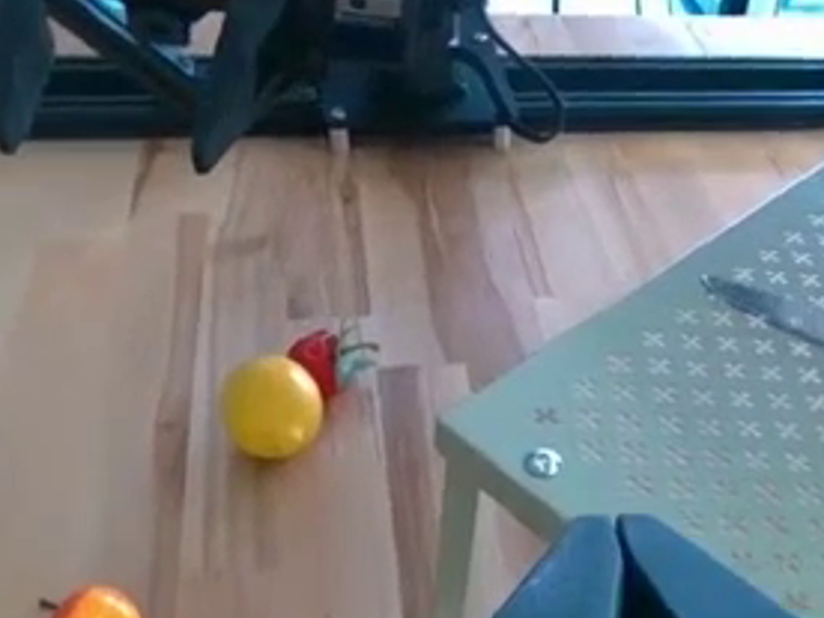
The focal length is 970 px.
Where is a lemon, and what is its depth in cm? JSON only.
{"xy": [273, 401], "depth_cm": 41.4}
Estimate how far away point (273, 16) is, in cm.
31.1
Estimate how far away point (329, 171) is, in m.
0.60
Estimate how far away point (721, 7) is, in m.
2.82
